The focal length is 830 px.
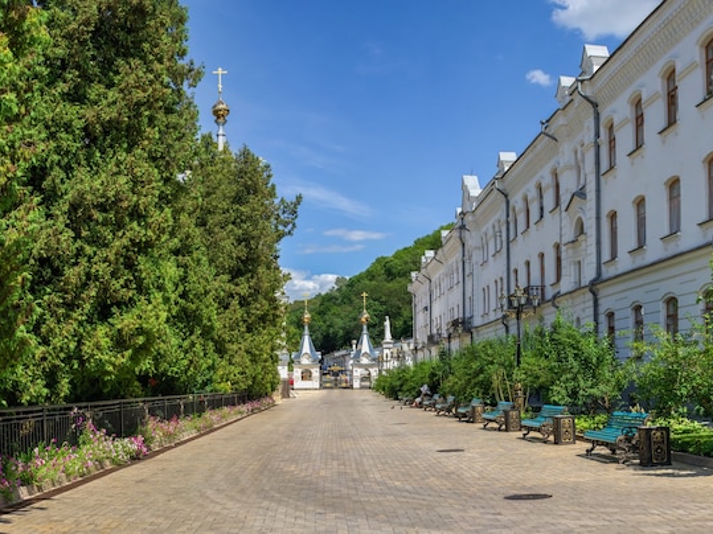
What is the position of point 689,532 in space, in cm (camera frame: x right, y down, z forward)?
(338, 269, 840)

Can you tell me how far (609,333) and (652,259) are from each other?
14.7ft

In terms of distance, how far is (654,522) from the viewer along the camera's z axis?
8.95 metres

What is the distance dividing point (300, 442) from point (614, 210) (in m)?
12.9

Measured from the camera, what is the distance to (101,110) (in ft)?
53.5

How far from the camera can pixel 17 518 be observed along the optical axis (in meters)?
10.1

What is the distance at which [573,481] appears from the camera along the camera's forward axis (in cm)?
1269

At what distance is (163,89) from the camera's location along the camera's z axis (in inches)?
685

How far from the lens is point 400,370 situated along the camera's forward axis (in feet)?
201

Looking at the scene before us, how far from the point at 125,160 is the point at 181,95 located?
482 centimetres

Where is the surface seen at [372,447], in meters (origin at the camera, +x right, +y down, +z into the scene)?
(0.39, 4.38, 20.12)

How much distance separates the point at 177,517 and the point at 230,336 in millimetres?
22871

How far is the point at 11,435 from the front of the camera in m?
12.5

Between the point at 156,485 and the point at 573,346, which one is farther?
the point at 573,346

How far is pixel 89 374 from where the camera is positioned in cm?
1475

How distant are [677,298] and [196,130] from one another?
13.8m

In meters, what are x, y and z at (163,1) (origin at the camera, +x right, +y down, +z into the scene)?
(-4.55, -6.25, 19.55)

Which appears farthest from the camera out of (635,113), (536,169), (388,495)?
(536,169)

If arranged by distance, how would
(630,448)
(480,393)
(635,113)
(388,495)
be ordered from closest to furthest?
(388,495)
(630,448)
(635,113)
(480,393)

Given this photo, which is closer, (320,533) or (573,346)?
(320,533)

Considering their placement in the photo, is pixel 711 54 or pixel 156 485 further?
pixel 711 54

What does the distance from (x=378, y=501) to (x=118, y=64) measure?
10.9 m

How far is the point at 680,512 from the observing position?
31.4ft
